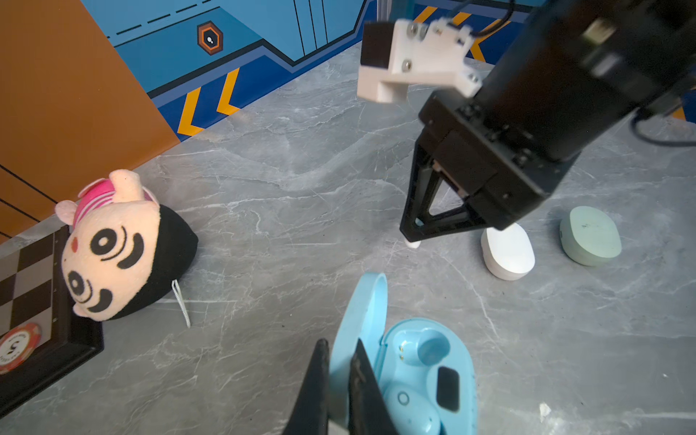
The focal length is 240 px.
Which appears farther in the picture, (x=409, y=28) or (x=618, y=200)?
(x=618, y=200)

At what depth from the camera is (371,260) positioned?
28.0 centimetres

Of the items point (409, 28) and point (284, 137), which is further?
point (284, 137)

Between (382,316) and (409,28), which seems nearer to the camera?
(382,316)

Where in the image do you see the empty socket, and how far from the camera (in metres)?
[433, 348], 0.116 metres

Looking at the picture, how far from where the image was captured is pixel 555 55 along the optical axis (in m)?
0.098

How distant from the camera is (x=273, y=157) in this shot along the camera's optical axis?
0.397m

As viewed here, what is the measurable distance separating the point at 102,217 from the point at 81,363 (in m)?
0.145

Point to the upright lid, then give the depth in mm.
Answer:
(367, 313), 99 mm

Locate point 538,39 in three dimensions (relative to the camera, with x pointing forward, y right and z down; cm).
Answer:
(10.3, 8.5, -6.8)

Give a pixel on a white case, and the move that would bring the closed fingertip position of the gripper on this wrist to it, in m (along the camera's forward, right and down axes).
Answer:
[508,252], offset (0.149, 0.170, -0.014)

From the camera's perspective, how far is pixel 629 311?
22.6 centimetres

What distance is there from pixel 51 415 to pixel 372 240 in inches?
13.61

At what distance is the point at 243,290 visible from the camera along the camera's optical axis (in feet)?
0.902

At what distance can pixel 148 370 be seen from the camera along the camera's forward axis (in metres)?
0.238

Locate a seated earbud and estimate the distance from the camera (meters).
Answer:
(409, 401), 0.092 meters

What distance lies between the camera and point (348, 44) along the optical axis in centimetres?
63.5

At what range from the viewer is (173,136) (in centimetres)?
46.1

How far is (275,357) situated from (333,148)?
28.5 cm

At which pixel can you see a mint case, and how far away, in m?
(589, 235), 0.244 m

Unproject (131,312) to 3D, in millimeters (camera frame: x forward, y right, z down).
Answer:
(243, -207, 93)

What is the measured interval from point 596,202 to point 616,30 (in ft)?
0.985
